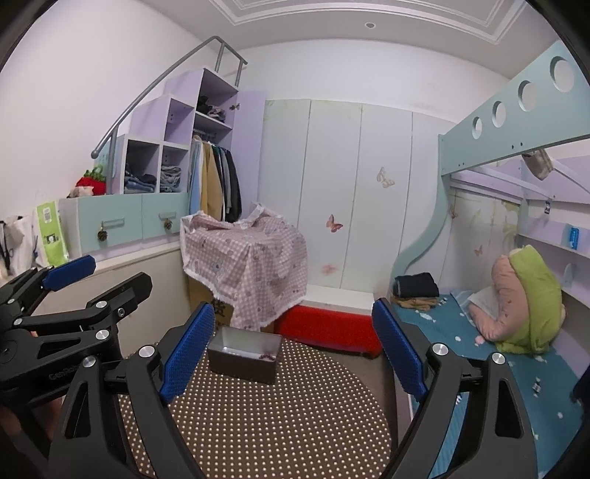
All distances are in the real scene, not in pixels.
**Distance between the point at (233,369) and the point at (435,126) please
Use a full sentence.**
The vector from the point at (233,369) to the point at (435,126) has a length of 193 cm.

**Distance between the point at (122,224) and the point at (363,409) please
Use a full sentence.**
The vector from the point at (122,224) to the point at (363,409) has a length of 117 cm.

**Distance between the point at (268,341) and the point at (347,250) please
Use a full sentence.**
The vector from the point at (268,341) to the point at (347,250) has a length of 133 cm.

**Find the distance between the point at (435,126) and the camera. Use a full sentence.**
The point at (435,126) lies at roughly 132 cm from the camera.

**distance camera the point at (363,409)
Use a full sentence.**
The point at (363,409) is at a depth of 34 cm.

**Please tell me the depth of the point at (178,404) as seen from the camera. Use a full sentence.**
Relative to the camera, the point at (178,404) sits at a depth of 31 cm.

